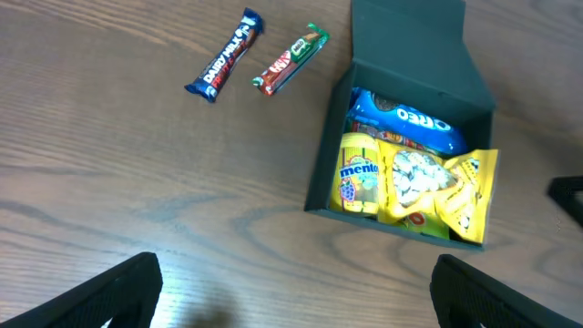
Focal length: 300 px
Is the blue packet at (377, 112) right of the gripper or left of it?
right
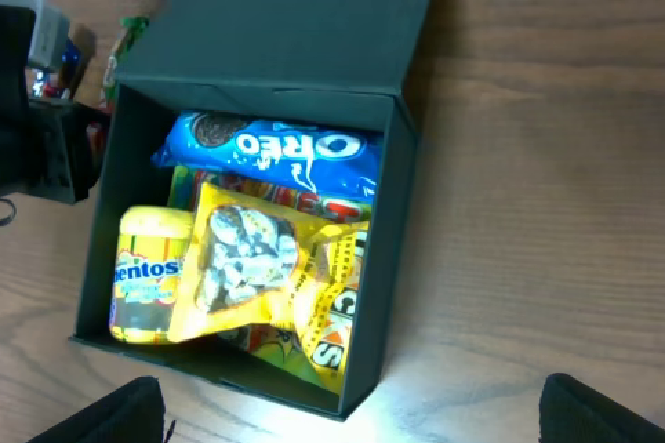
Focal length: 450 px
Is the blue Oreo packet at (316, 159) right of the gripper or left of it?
left
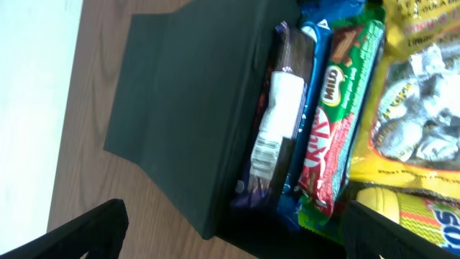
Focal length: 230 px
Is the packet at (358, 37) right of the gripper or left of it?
right
